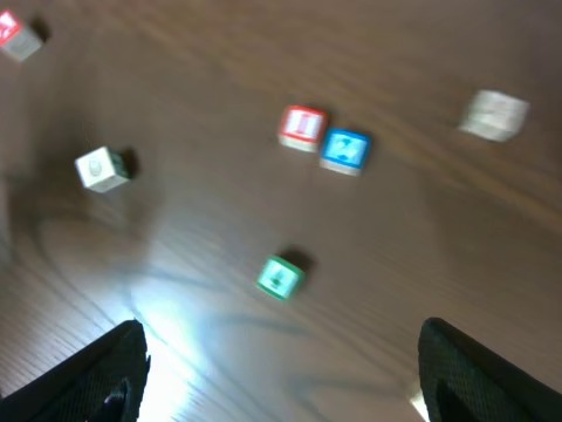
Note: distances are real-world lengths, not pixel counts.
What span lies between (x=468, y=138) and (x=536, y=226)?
0.320 ft

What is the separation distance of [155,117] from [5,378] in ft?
0.946

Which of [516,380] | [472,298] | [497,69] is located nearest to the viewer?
[516,380]

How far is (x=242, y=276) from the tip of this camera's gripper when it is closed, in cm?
26.1

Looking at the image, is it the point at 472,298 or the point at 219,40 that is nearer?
the point at 472,298

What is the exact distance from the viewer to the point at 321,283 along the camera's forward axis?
34.5cm

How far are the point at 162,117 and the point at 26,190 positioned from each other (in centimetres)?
15.8

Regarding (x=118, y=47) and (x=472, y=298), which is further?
(x=118, y=47)

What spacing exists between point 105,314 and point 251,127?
0.743ft

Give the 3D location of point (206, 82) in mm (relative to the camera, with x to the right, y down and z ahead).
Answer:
(-75, -129, 380)

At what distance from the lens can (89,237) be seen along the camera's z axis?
0.369 m

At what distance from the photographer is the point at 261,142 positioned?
367 millimetres

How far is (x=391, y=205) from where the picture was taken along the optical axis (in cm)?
34.9

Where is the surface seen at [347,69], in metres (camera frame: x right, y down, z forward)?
(0.064, -0.138, 0.369)

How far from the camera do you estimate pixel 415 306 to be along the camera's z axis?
336 millimetres

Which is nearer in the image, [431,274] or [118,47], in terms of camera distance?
[431,274]

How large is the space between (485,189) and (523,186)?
3.4cm

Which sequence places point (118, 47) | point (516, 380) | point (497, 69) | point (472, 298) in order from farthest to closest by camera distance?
point (118, 47), point (497, 69), point (472, 298), point (516, 380)

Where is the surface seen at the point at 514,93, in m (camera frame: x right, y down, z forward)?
(0.218, -0.110, 0.354)

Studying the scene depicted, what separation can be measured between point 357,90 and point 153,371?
32.5 cm

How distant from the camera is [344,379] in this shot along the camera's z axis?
0.333 meters

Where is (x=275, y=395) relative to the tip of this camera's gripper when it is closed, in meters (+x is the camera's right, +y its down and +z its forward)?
(-0.004, 0.129, 0.241)

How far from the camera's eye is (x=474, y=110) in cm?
33.0

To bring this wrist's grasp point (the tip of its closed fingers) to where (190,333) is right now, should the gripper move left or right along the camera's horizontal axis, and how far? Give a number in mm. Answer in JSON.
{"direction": "left", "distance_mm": 82}

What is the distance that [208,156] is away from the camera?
1.213 ft

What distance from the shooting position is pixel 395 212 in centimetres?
34.8

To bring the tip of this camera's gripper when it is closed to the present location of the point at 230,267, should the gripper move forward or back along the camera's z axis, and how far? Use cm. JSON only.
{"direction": "forward", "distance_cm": 25.9}
